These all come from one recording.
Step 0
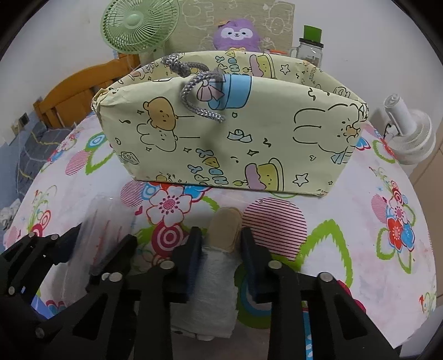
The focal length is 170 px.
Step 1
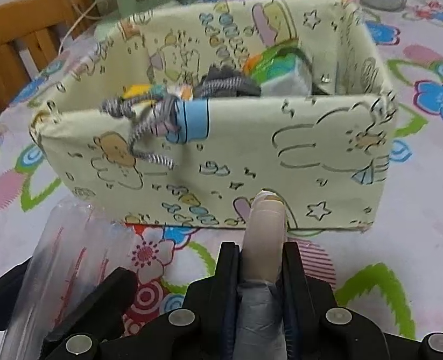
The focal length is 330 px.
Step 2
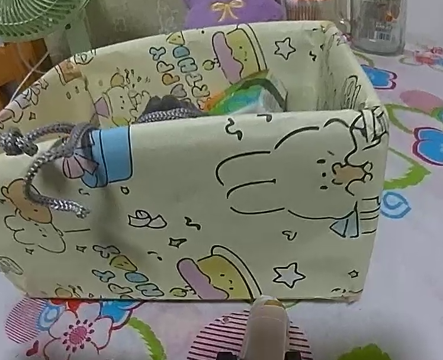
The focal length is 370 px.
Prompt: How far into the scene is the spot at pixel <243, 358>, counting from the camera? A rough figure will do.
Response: 4 inches

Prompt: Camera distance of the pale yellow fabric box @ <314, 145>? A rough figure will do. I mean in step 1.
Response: 6 inches

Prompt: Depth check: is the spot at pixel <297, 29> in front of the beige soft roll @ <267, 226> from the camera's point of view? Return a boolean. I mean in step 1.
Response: False

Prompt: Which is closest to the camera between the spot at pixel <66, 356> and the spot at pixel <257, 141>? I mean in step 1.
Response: The spot at pixel <66, 356>

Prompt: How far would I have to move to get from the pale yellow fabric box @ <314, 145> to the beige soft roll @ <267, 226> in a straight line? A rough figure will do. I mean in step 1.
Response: 2 inches

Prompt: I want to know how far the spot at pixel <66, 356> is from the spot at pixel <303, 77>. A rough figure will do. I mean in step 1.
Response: 8 inches

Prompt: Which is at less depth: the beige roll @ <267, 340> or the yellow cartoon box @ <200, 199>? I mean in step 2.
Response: The beige roll

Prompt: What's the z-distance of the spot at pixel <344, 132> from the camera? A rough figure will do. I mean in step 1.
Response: 5 inches

